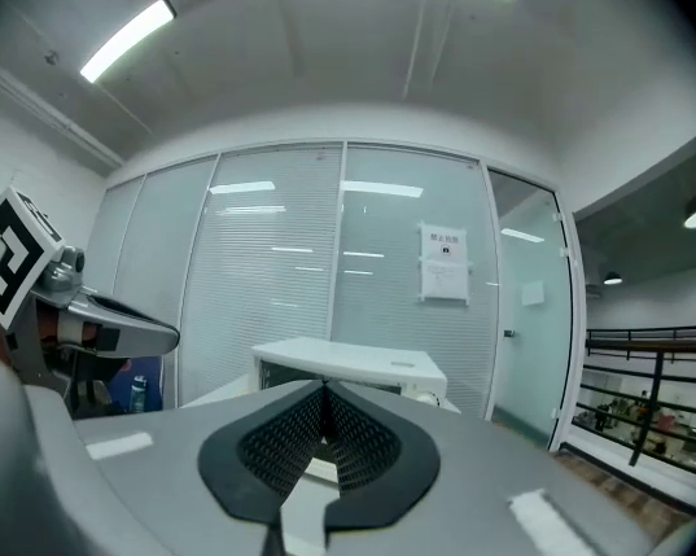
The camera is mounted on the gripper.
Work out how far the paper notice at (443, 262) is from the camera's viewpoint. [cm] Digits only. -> 113
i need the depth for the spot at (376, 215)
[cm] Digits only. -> 120
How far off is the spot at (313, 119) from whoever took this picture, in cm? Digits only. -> 135
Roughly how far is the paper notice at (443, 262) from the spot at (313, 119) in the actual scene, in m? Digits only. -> 1.49
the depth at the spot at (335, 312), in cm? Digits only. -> 109
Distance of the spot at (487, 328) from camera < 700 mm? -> No
